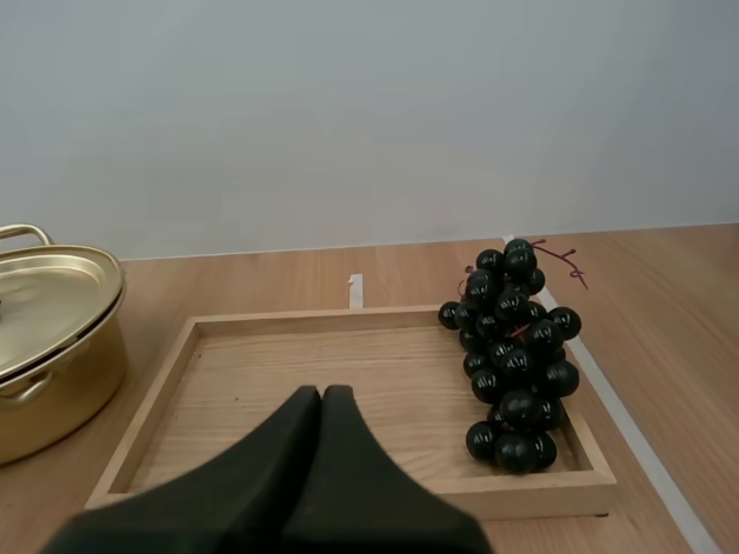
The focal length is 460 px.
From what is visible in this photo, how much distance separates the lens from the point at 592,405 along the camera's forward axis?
28.8cm

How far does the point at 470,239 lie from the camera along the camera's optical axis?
49.4 centimetres

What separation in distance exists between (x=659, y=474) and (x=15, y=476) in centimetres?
37.0

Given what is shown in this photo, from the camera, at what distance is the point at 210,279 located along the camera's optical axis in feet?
1.491

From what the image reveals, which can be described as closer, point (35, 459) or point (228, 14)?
point (35, 459)

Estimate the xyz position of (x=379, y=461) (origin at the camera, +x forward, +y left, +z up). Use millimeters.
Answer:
(76, -2, -31)

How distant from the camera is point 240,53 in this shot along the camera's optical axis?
1.287 ft

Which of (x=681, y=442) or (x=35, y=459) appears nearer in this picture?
(x=681, y=442)

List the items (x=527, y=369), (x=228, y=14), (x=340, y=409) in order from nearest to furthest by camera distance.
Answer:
(x=340, y=409) → (x=527, y=369) → (x=228, y=14)

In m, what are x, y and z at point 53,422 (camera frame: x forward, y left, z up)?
(0.276, 0.191, -0.089)

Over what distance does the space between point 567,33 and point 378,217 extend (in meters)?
0.236

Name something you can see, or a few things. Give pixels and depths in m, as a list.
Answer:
- wooden tray (267, 389): 0.307 m

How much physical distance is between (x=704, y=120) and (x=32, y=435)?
600mm

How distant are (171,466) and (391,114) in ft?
1.098

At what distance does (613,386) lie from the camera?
300 mm

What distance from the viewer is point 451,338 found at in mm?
342

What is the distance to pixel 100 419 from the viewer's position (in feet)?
1.001

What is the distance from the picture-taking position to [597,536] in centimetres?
21.8
